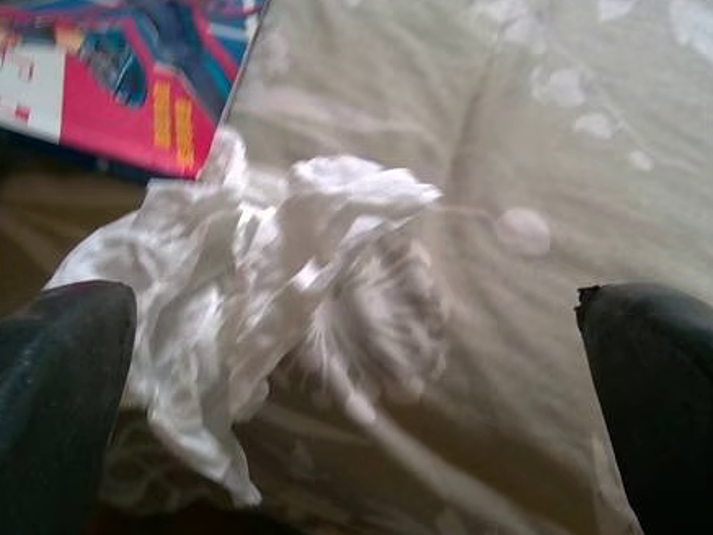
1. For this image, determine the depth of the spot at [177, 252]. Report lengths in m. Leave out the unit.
0.218
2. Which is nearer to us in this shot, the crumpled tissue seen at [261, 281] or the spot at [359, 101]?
crumpled tissue seen at [261, 281]
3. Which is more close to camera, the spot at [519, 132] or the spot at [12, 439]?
spot at [12, 439]
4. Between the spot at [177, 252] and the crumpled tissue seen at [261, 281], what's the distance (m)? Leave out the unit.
0.030
